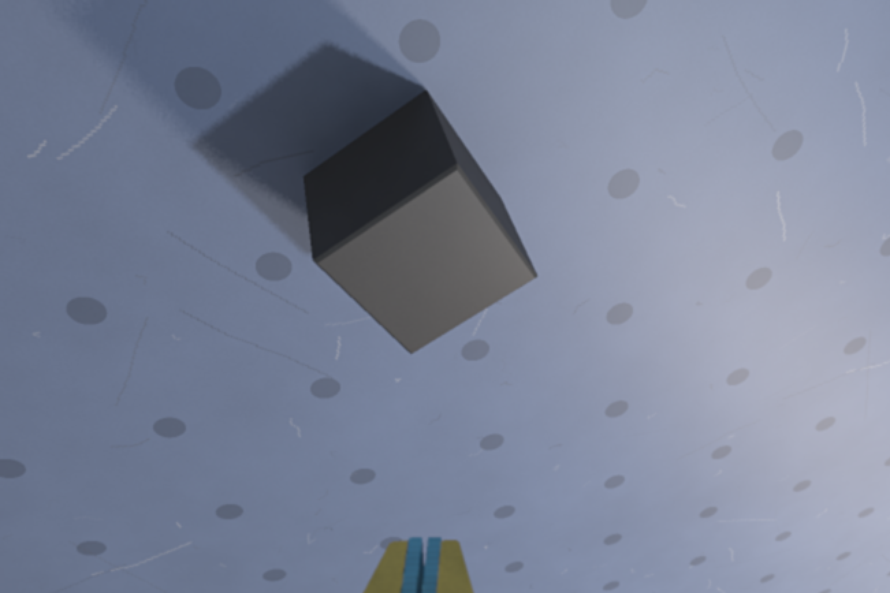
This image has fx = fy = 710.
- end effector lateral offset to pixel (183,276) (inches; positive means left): 2.9
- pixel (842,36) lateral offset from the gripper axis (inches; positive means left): -4.2
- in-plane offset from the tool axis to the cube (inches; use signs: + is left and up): (0.2, 1.4)
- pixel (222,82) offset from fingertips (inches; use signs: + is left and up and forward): (2.0, 2.5, 3.5)
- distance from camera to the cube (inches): 6.1
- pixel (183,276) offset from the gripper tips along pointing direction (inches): 3.9
